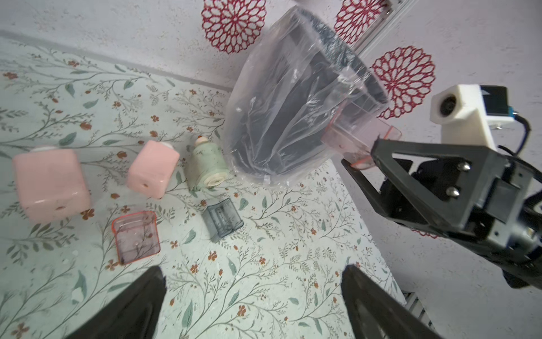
The camera is separated from the lined bin located at (x=294, y=118) by 30.4 cm.
For the grey tray located at (x=223, y=218), the width is 6.9 cm.
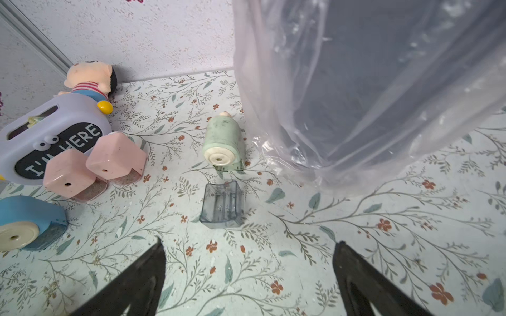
The camera is separated from the tray located at (x=222, y=205) by 30.2 cm.
For the tray located at (x=222, y=205), the width is 7.5 cm.
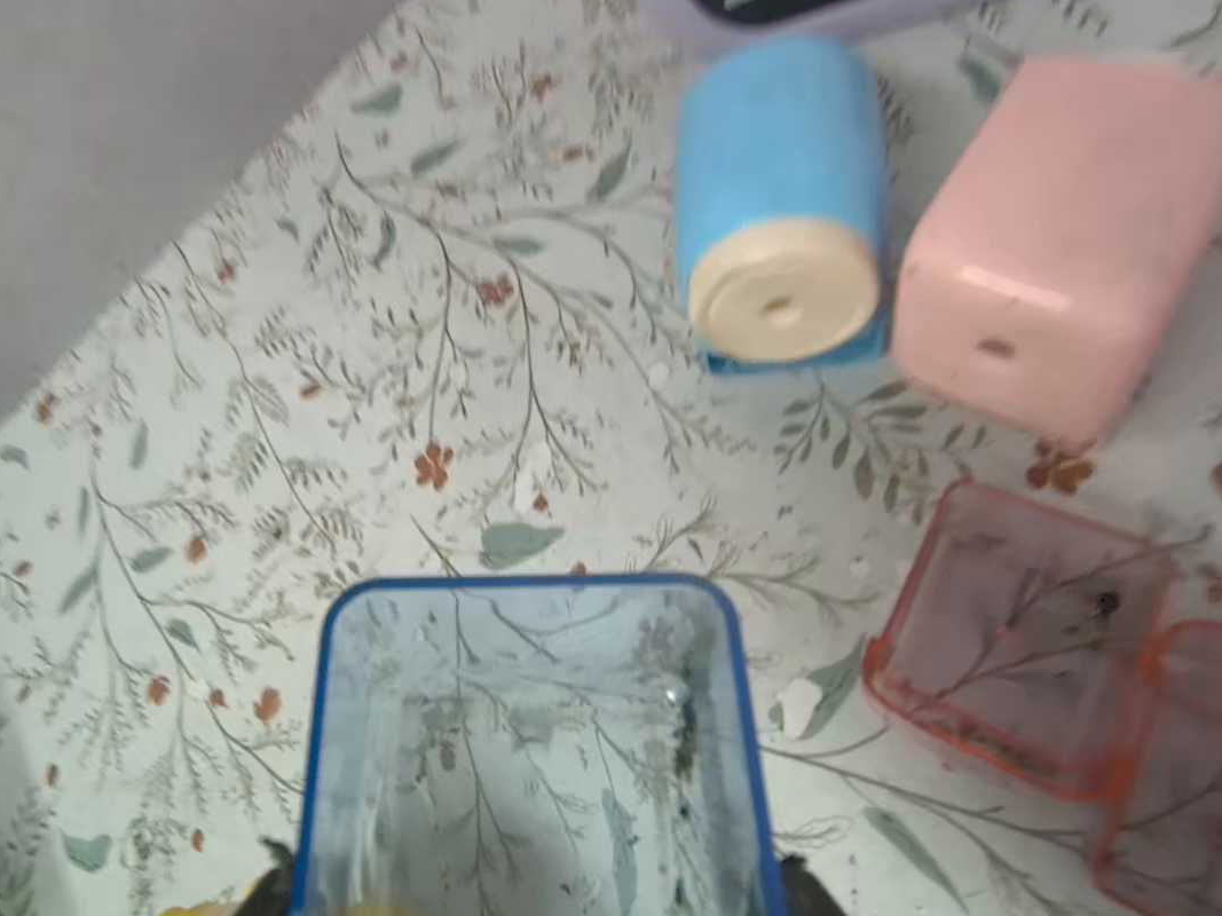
The camera is separated from the blue pencil sharpener located at (x=780, y=199) by 18.9 cm.
For the blue pencil sharpener located at (x=780, y=199), the width is 5.3 cm.
